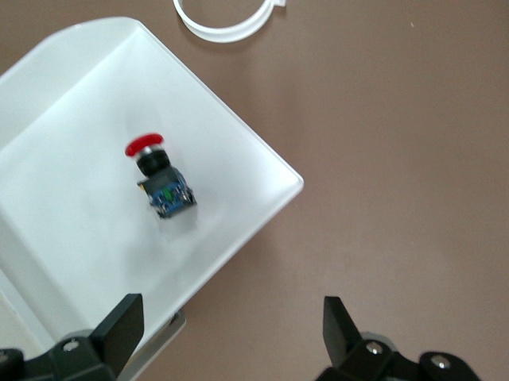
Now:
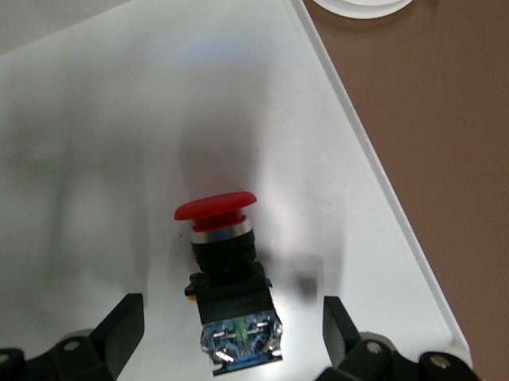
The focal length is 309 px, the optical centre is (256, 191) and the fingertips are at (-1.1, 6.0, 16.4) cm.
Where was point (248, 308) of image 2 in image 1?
[167, 181]
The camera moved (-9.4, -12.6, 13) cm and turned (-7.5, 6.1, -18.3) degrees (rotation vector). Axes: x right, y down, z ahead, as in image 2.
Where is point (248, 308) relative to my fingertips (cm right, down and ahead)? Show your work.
In image 1: (167, 181)
Lens distortion: small
Without the rotation = (167, 181) rotated by (7.5, -6.1, 18.3) degrees = (143, 105)
Parallax in y = 105 - 308 = -203 px
Pixels from centre = 105 - 191 = -86 px
Depth = (focal length * move down - pixels from centre * move ahead) / parallax = (309 * (-12.6) - (-86) * 13) / (-203) = (-3893.4 - (-1118)) / (-203) = -2775.4 / (-203) = 13.7 cm
Right of the camera = (x - centre x) * depth / focal length = (248 - 256) * 13.7 / 309 = -0.4 cm
Down from the camera = (y - centre y) * depth / focal length = (308 - 191) * 13.7 / 309 = 5.2 cm
From the fingertips = (right, down, depth) - fingertips = (-0.4, 5.2, 13.7) - (-1.1, 6.0, 16.4) = (0.7, -0.8, -2.7) cm
Would the fingertips close on that exact spot? maybe
